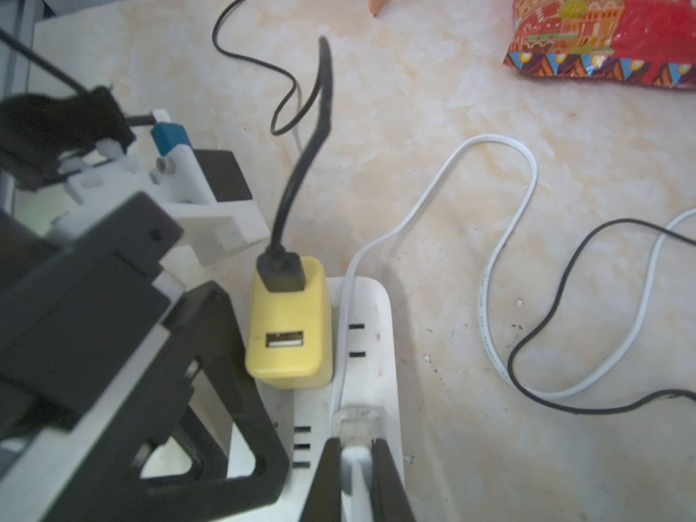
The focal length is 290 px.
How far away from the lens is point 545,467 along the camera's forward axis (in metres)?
0.132

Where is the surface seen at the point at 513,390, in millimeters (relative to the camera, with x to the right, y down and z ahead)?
(86, 63, 147)

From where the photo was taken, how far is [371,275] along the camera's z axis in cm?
17.8

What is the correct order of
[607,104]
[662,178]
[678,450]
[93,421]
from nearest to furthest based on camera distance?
[93,421] < [678,450] < [662,178] < [607,104]

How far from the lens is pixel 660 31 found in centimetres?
19.5

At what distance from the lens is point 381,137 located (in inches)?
8.74

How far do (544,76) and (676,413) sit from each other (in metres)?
0.229

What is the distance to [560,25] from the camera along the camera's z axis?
204mm

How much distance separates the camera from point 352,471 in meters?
0.078

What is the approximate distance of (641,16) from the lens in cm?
19.4

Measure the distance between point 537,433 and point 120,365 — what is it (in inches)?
6.75

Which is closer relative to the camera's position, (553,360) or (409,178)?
(553,360)

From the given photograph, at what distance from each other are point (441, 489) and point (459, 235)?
12.9 centimetres

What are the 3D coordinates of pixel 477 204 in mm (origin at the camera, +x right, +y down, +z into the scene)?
(87, -34, 193)

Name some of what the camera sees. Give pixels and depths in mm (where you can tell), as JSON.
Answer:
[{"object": "white plug", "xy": [357, 423]}, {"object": "flat white cord", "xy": [515, 219]}, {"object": "yellow adapter", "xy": [287, 325], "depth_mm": 100}]

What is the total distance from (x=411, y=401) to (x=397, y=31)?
0.288 m

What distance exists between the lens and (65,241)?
7.0 cm

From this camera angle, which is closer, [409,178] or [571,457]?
[571,457]
